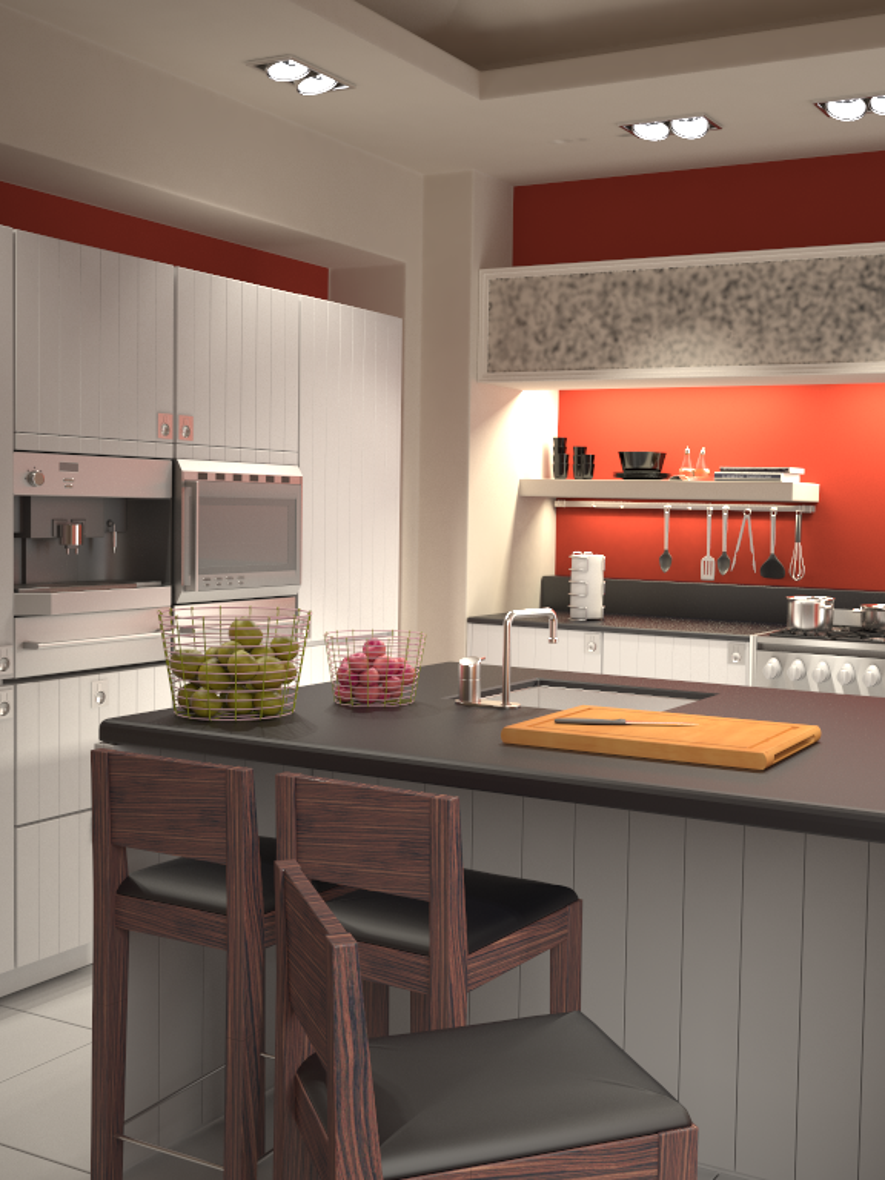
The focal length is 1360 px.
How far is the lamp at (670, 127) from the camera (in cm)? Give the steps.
Edges: (632, 135), (716, 124)
Real size ≈ 32.8 cm
Size in pixels = sqrt((716 - 632)^2 + (135 - 124)^2) = 85 px
Depth = focal length * real size / size in pixels = 1360 * 32.8 / 85 = 524.8 cm
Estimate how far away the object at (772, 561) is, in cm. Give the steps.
Edges: (772, 509), (782, 579)
Real size ≈ 32.5 cm
Size in pixels = sqrt((782 - 772)^2 + (579 - 509)^2) = 71 px
Depth = focal length * real size / size in pixels = 1360 * 32.5 / 71 = 622.5 cm
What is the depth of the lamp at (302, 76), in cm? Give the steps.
Edges: (255, 64), (350, 85)
Real size ≈ 34.0 cm
Size in pixels = sqrt((350 - 255)^2 + (85 - 64)^2) = 97 px
Depth = focal length * real size / size in pixels = 1360 * 34.0 / 97 = 476.7 cm
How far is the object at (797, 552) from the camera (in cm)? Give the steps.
Edges: (795, 514), (800, 582)
Real size ≈ 31.2 cm
Size in pixels = sqrt((800 - 795)^2 + (582 - 514)^2) = 68 px
Depth = focal length * real size / size in pixels = 1360 * 31.2 / 68 = 624.0 cm
